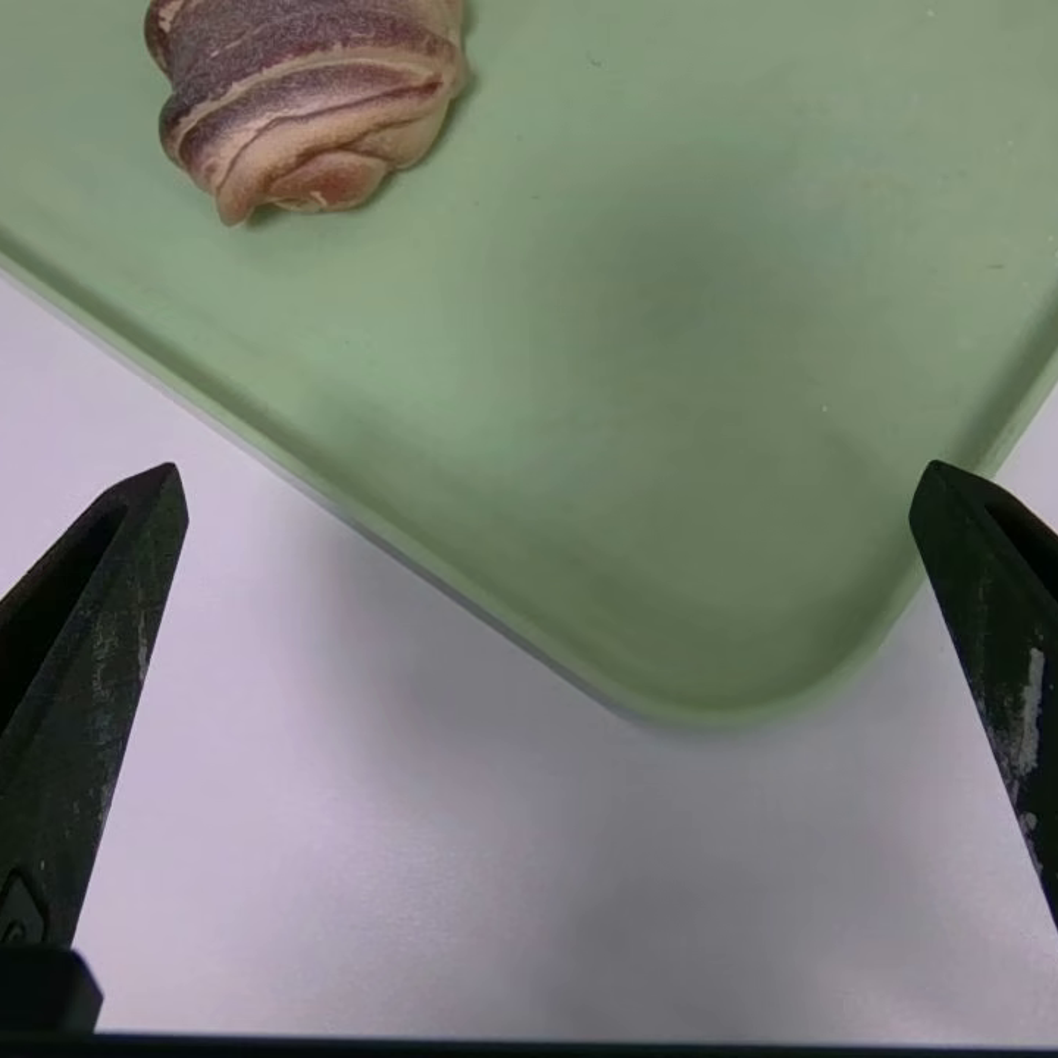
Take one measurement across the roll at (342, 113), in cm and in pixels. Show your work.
Physical size ≈ 6.0 cm
Edge pixels: (162, 113), (450, 113)
Apparent size = 450 - 162 = 288 px
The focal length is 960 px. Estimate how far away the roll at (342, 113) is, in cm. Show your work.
Distance from the camera = focal length × physical size / apparent size = 960 × 6.0 / 288 = 20.0 cm
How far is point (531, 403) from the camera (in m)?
0.200
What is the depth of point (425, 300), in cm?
21.1
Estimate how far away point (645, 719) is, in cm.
18.3
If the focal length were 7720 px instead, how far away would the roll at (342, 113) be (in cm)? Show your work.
Distance from the camera = focal length × physical size / apparent size = 7720 × 6.0 / 288 = 160.8 cm
